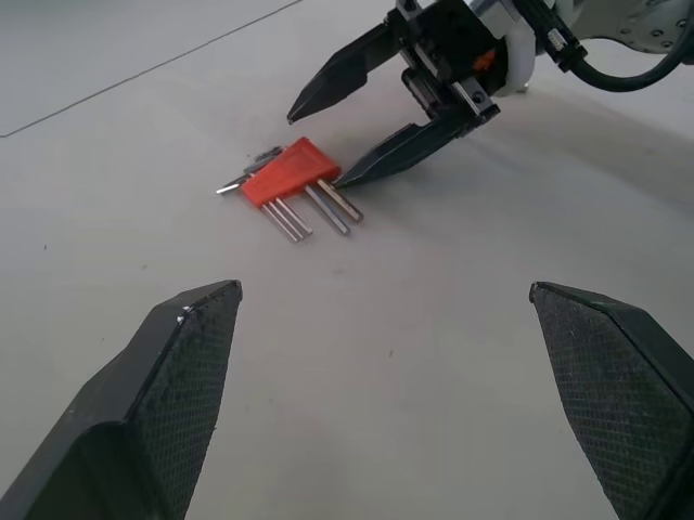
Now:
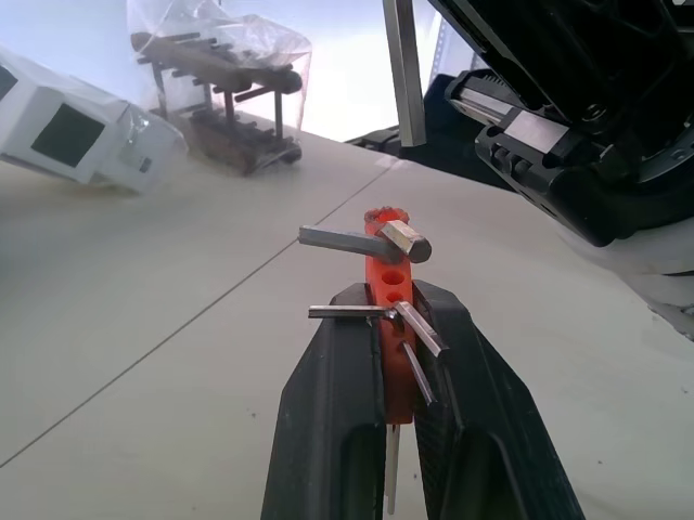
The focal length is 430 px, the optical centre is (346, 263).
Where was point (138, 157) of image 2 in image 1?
out of view
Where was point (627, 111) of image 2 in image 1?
moved
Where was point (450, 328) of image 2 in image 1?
on the gripper
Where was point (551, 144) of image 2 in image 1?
moved
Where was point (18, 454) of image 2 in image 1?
[160, 66]
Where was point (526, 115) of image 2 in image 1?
moved
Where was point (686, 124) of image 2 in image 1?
moved
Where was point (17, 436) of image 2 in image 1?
[158, 57]
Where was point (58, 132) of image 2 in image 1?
out of view
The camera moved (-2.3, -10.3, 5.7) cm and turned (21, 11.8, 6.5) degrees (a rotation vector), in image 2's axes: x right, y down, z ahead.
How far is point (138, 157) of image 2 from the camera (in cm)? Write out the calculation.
Match in image 1: out of view, so can't triangulate
Depth ≈ 41.9 cm
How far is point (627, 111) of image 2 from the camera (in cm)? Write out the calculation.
Match in image 1: it moved, so can't triangulate
Depth ≈ 8.4 cm
